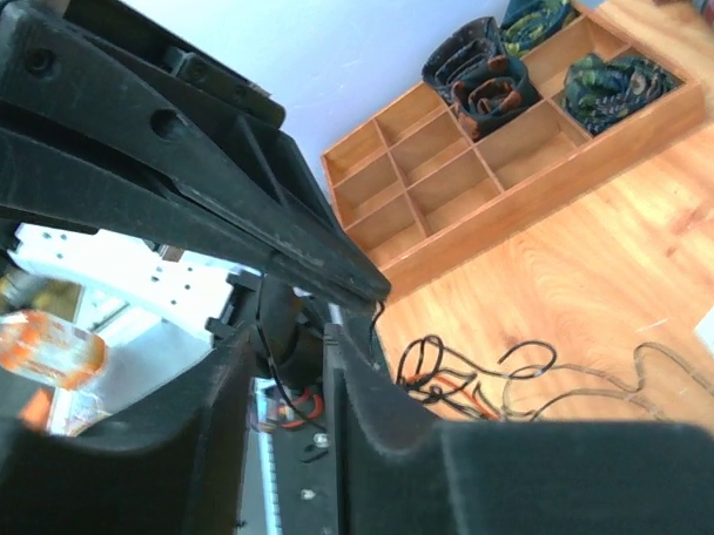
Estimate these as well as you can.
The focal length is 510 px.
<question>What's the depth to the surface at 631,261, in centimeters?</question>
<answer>approx. 43.5 centimeters</answer>
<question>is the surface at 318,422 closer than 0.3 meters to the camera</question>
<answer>no</answer>
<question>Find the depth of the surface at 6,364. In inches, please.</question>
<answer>approx. 28.3 inches</answer>
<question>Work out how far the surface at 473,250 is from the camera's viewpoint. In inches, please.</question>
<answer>approx. 20.5 inches</answer>
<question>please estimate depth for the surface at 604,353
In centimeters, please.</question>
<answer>approx. 40.6 centimeters</answer>
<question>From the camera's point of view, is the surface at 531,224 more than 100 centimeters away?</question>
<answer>no</answer>
